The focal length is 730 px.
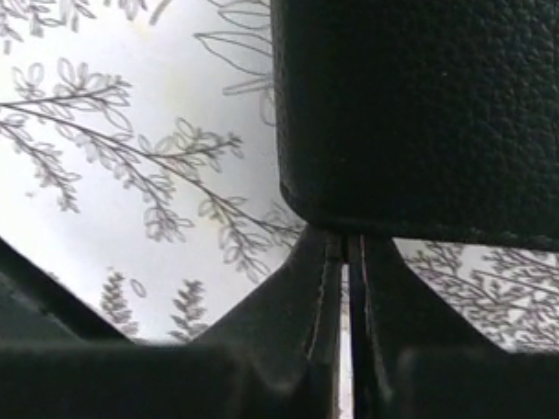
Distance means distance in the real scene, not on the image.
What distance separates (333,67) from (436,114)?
1.7cm

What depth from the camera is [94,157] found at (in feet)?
0.538

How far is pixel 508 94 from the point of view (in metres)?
0.098

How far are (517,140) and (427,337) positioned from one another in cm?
3.5

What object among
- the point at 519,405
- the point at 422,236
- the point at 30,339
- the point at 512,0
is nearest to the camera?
the point at 519,405

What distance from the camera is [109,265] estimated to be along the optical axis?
17.9 centimetres

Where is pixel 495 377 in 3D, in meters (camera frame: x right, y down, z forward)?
(0.010, 0.008, 0.033)

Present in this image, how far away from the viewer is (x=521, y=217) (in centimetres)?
10.6

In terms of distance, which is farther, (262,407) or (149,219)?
(149,219)

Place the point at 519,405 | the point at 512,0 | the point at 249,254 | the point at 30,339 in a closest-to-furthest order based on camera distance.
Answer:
the point at 519,405 < the point at 512,0 < the point at 249,254 < the point at 30,339

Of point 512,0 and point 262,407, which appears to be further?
point 512,0

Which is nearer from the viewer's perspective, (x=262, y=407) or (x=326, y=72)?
(x=262, y=407)

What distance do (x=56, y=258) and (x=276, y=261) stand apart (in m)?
0.056

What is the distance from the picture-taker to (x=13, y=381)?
0.036 meters

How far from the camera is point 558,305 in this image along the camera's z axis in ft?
0.489

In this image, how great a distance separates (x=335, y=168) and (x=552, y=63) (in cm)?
3.7

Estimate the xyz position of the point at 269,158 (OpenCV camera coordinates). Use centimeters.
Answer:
(-0.2, -1.1, 15.1)

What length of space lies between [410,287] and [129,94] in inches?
3.19

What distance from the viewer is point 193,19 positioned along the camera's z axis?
14.0 centimetres

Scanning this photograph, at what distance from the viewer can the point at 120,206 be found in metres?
0.169

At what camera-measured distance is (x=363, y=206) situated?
0.380 ft

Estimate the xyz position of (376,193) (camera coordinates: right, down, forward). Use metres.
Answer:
(0.015, -0.003, 0.114)

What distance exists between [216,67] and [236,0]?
0.048 ft
